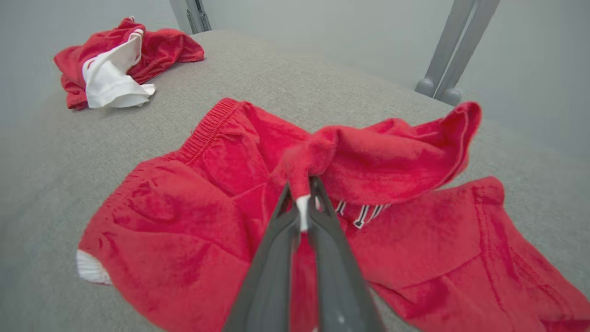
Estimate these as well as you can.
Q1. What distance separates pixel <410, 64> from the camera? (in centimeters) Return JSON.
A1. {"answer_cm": 56.8}

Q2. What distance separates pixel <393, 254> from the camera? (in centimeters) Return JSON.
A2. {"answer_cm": 14.4}

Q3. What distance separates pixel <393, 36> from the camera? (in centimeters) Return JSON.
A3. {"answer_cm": 55.7}

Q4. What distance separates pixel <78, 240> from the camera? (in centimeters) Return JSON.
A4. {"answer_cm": 19.0}

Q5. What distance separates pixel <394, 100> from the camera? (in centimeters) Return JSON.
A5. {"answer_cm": 29.2}

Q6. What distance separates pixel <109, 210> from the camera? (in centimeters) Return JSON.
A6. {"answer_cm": 13.2}

